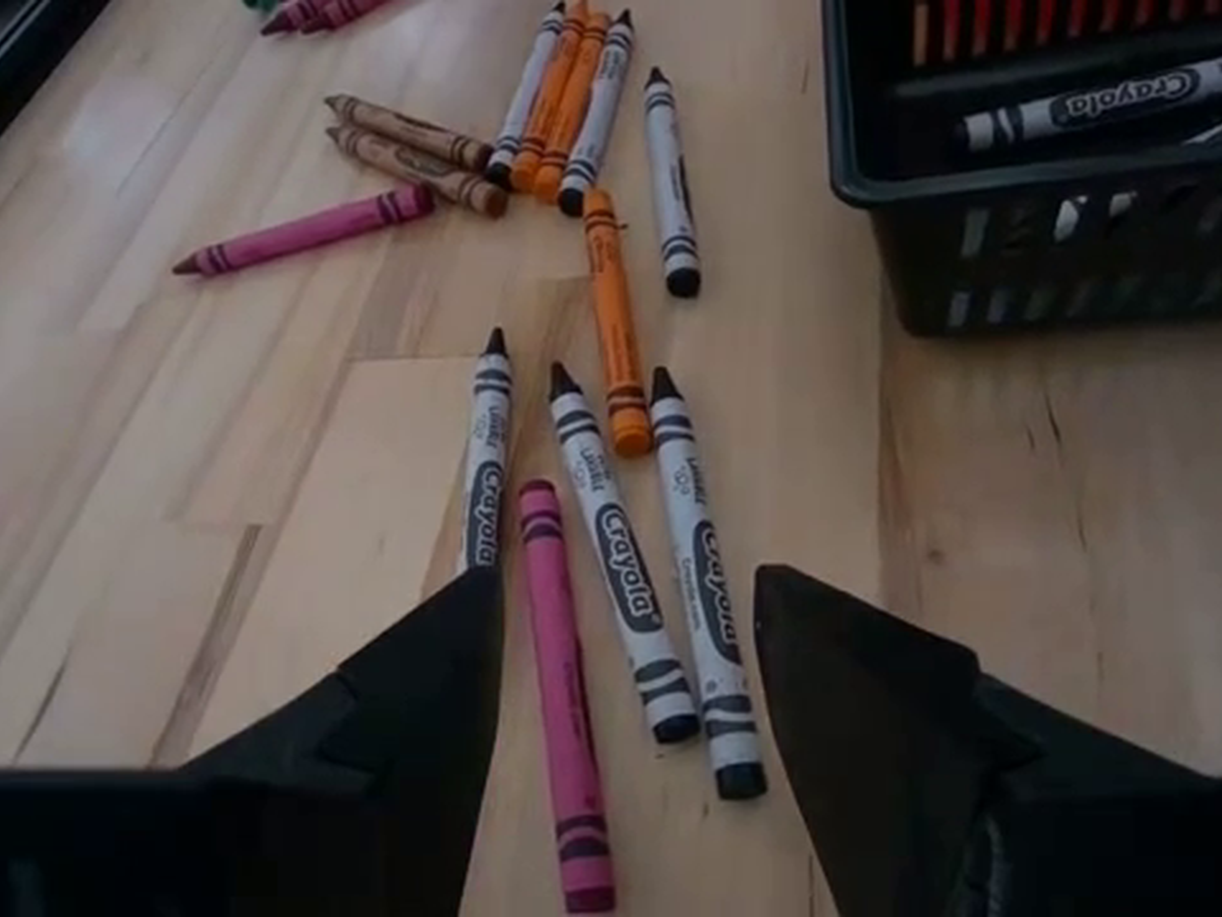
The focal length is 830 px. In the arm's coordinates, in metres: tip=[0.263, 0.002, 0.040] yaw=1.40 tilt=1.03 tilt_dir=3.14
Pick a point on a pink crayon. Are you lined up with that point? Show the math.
Pink crayon: pixel (563, 689)
Where the gripper would land if lowered straight down: (694, 721)
Gap right in the picture ≈ -0.024 m
Gap up in the picture ≈ 0.008 m
Picture right, in the arm's axes = (cos(yaw), sin(yaw)) = (cos(1.40), sin(1.40)) = (0.170, 0.985)
Picture up, in the arm's axes = (-sin(yaw), cos(yaw)) = (-0.985, 0.170)
Move = gap right × picture right + gap up × picture up = -0.024 × (0.170, 0.985) + 0.008 × (-0.985, 0.170) = (-0.012, -0.022) m
Goal = tip + move = (0.263, 0.002) + (-0.012, -0.022) = (0.251, -0.020) m
Distance to move = √((-0.012)² + (-0.022)²) = 0.025 m
Lined up (within 0.02 m)? 0.025 ≥ 0.02, so no
